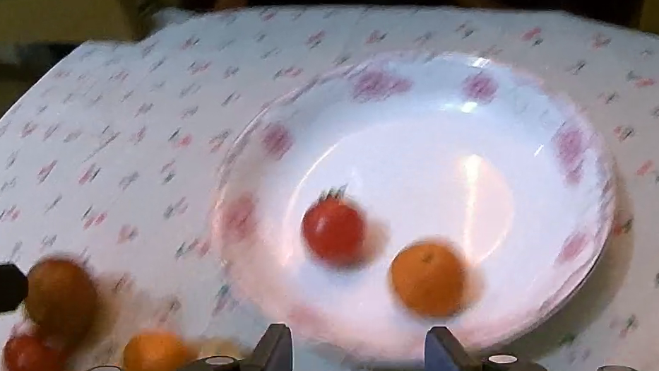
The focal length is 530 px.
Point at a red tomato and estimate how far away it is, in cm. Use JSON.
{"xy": [334, 231], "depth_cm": 22.0}
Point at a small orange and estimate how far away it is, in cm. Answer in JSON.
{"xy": [428, 277], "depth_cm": 19.4}
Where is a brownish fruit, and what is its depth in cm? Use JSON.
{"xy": [61, 297], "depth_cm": 21.2}
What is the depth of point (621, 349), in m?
0.191
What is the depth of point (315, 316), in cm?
20.8
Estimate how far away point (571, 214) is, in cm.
21.6
